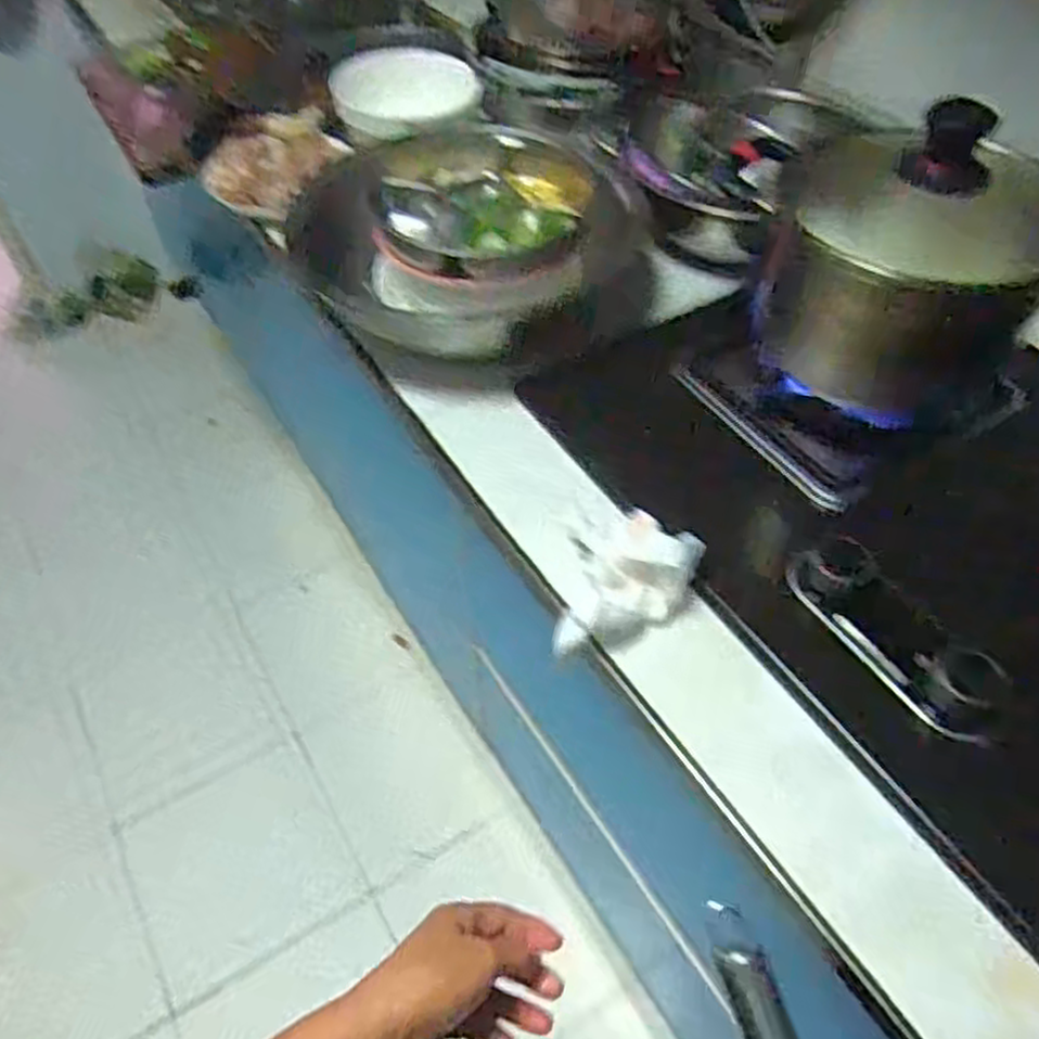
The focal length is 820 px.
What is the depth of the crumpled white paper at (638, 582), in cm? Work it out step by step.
Endpoints: (574, 545), (705, 545)
True size ≈ 9.5 cm
Size in pixels = 705 − 574 = 131 px
Distance = focal length × true size ÷ size in pixels = 820 × 9.5 ÷ 131 = 59.5 cm
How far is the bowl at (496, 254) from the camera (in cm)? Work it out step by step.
Endpoints: (372, 232), (589, 232)
True size ≈ 21.7 cm
Size in pixels = 589 − 372 = 217 px
Distance = focal length × true size ÷ size in pixels = 820 × 21.7 ÷ 217 = 82.0 cm
